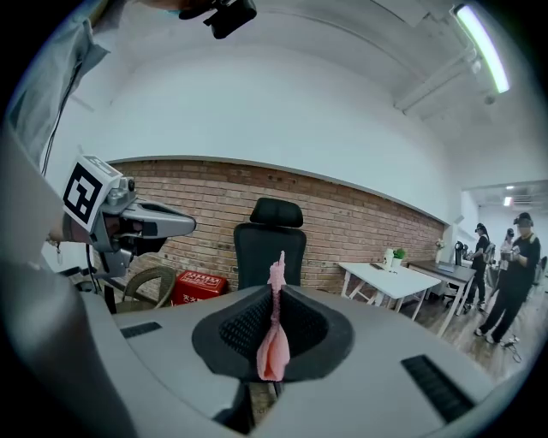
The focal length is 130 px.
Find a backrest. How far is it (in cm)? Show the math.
Location: (259, 242)
Opposite edges: (235, 244), (306, 240)
Size in the image = √((306 - 235)² + (244 - 240)²) = 71 px
Real size ≈ 56.9 cm
Depth = focal length × real size / size in the image = 130 × 56.9 / 71 = 104.2 cm
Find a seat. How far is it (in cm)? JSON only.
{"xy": [166, 274], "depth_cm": 66.5}
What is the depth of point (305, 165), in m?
1.000
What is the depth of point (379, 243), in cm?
124.0
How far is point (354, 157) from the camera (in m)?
1.052
